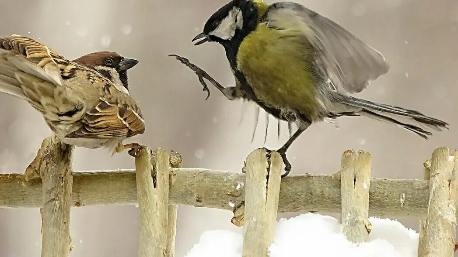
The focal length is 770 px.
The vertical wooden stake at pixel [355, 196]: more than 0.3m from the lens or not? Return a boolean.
True
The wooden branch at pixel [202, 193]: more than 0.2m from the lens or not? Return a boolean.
True
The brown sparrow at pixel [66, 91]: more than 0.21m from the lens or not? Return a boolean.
True
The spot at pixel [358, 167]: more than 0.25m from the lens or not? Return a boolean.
True
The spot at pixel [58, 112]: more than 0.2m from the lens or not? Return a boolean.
True
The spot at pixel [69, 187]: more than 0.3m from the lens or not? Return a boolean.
True
